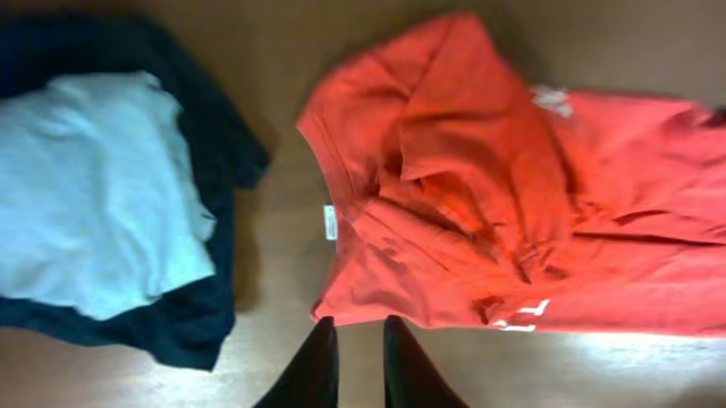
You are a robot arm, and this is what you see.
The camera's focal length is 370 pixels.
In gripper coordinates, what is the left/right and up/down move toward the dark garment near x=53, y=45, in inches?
9.7 in left / 2.3 in up
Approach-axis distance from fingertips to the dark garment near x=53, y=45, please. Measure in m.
0.245 m
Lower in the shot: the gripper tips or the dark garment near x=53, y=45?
the gripper tips
